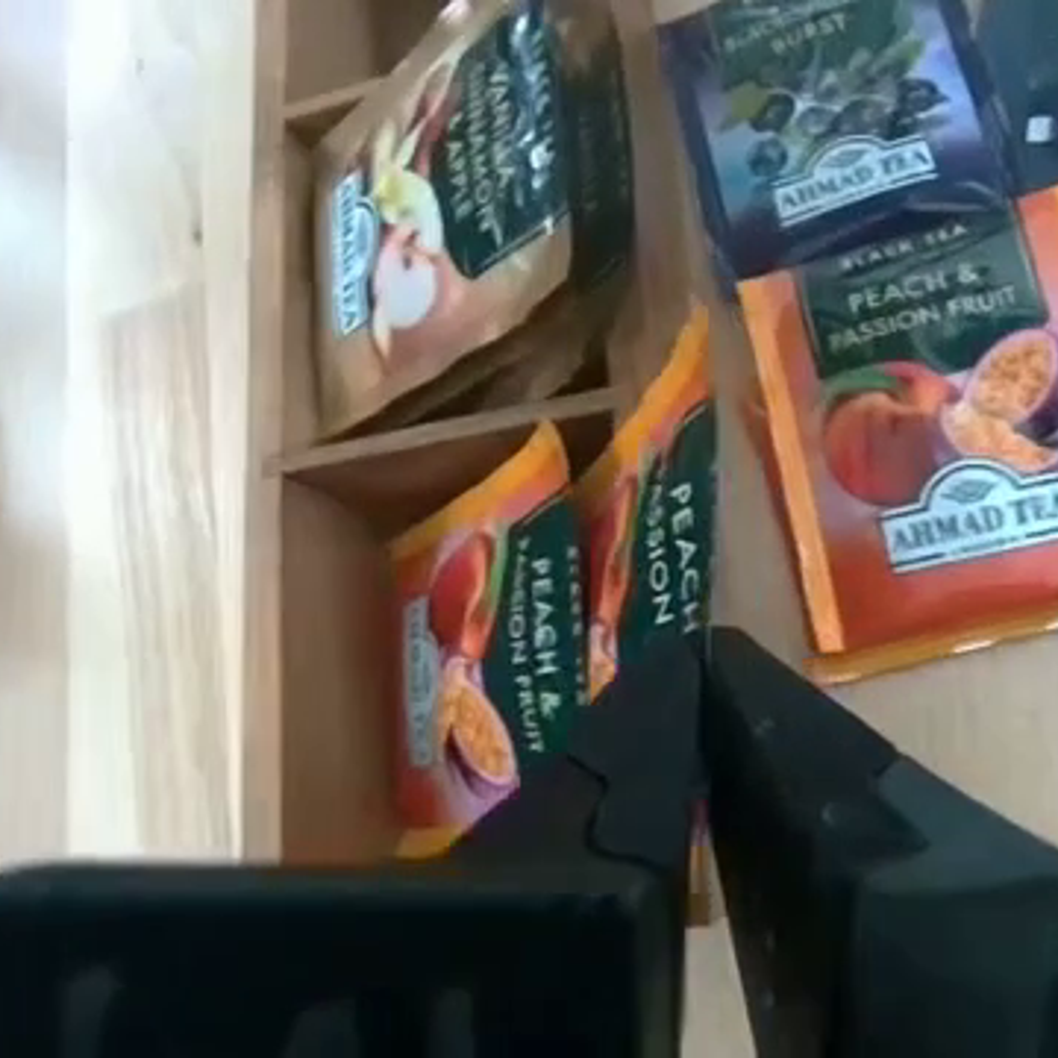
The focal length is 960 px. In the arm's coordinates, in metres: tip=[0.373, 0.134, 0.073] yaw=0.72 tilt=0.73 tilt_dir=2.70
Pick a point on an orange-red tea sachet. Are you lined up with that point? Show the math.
Orange-red tea sachet: at (659, 574)
Where the gripper would land if it went straight down: (806, 742)
Offset right in the picture ≈ -0.010 m
Offset up in the picture ≈ 0.018 m
Picture right, in the arm's axes = (cos(yaw), sin(yaw)) = (cos(0.72), sin(0.72)) = (0.752, 0.659)
Picture up, in the arm's axes = (-sin(yaw), cos(yaw)) = (-0.659, 0.752)
Move = offset right × picture right + offset up × picture up = -0.010 × (0.752, 0.659) + 0.018 × (-0.659, 0.752) = (-0.019, 0.007) m
New position = tip + move = (0.373, 0.134) + (-0.019, 0.007) = (0.354, 0.141) m
Length of the move = √((-0.019)² + 0.007²) = 0.02025 m
Lined up (within 0.02 m)? 0.02025 ≥ 0.02, so no
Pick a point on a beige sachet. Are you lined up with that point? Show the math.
Beige sachet: at (445, 204)
Where the gripper would land if it went straight down: (806, 742)
Offset right in the picture ≈ -0.047 m
Offset up in the picture ≈ 0.085 m
Picture right, in the arm's axes = (cos(yaw), sin(yaw)) = (cos(0.72), sin(0.72)) = (0.752, 0.659)
Picture up, in the arm's axes = (-sin(yaw), cos(yaw)) = (-0.659, 0.752)
Move = offset right × picture right + offset up × picture up = -0.047 × (0.752, 0.659) + 0.085 × (-0.659, 0.752) = (-0.091, 0.033) m
New position = tip + move = (0.373, 0.134) + (-0.091, 0.033) = (0.282, 0.167) m
Length of the move = √((-0.091)² + 0.033²) = 0.097 m
Lined up (within 0.02 m)? 0.097 ≥ 0.02, so no
